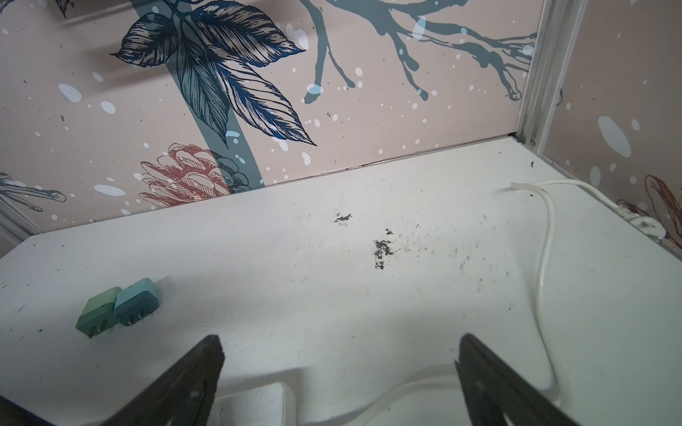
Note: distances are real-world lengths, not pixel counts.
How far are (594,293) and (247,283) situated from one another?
0.384m

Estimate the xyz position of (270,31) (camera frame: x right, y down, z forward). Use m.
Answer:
(-0.118, -0.283, 0.406)

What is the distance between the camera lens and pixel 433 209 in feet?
1.171

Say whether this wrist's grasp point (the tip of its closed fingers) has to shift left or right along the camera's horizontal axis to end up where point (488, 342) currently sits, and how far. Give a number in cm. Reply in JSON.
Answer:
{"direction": "right", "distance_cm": 13.5}

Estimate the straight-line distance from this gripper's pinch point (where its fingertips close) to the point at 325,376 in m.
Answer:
0.162

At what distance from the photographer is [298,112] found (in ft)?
1.572

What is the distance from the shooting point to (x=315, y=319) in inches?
10.53

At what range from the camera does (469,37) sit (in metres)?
0.407

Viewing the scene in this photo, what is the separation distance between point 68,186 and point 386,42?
76.3 centimetres

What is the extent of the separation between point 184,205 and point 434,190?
0.521 metres

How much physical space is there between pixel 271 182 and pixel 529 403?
551mm

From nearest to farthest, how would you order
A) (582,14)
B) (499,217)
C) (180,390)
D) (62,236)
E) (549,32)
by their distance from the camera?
(180,390) → (499,217) → (582,14) → (549,32) → (62,236)

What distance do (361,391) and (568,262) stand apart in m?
0.249

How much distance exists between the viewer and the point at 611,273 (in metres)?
0.237

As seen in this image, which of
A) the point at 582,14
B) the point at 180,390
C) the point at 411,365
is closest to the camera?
the point at 180,390

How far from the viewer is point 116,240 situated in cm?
48.4

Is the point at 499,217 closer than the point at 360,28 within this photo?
Yes

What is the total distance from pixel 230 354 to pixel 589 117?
0.582m

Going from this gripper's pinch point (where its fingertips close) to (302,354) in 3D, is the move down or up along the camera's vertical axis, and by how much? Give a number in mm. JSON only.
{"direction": "down", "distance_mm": 88}

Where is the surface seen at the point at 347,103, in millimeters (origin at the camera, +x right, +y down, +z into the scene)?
(15, -195, 470)

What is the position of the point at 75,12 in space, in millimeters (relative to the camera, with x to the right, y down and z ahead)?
(-431, -299, 388)

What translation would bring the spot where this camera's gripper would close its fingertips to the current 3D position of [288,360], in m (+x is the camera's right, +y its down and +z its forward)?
(-0.051, 0.093, 0.146)

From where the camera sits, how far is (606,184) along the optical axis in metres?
0.356

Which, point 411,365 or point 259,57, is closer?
point 411,365

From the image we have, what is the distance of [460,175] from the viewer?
0.402 meters

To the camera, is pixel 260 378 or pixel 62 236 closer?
pixel 260 378

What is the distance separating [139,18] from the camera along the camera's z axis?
1.290ft
